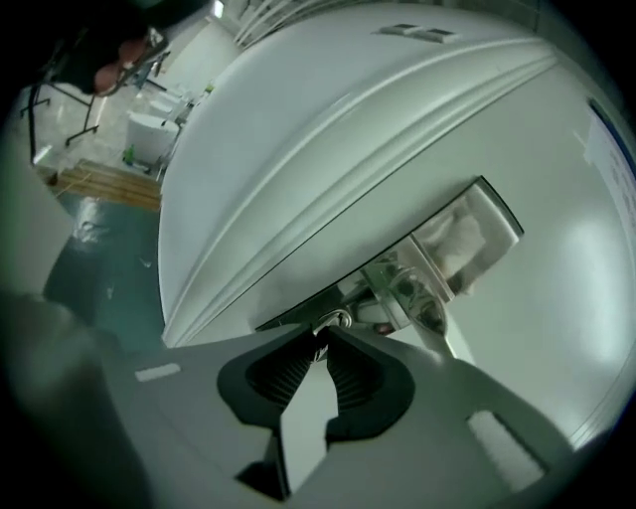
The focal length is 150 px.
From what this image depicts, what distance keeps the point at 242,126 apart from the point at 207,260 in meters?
0.292

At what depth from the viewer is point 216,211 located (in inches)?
10.80

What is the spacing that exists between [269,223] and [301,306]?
0.112 metres

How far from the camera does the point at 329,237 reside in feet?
0.521

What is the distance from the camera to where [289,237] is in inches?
7.04

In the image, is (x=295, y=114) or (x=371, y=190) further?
(x=295, y=114)

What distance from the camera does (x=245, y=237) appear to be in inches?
8.05

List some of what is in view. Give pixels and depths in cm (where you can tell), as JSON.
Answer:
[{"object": "lock plate", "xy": [452, 245], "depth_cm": 9.7}, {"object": "small metal key", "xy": [327, 321]}]

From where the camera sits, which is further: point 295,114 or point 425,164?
point 295,114

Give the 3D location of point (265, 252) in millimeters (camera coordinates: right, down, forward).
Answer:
(-72, -1, 194)

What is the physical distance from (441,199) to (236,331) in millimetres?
340

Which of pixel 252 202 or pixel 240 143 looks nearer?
pixel 252 202

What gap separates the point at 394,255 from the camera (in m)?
0.119

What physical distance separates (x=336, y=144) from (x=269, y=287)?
0.195 m

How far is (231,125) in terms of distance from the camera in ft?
0.843

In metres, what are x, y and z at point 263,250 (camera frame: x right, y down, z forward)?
(-0.075, -0.004, 0.195)

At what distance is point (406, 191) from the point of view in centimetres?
12.5

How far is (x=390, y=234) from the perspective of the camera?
130mm
